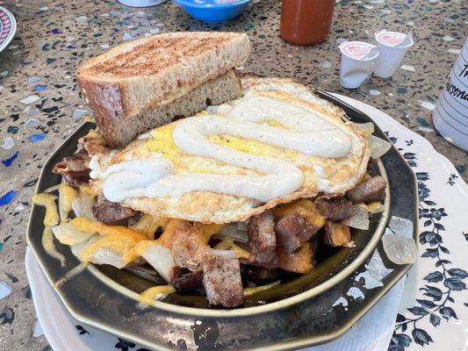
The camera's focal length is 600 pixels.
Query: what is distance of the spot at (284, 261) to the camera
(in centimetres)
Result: about 34.7 centimetres
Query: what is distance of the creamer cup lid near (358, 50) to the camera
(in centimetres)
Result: about 50.2 centimetres
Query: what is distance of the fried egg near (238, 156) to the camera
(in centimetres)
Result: about 34.2 centimetres
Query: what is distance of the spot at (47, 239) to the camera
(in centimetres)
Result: about 35.0 centimetres
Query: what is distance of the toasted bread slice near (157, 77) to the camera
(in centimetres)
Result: about 35.9 centimetres
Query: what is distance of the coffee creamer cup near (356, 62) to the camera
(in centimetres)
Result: about 49.6 centimetres
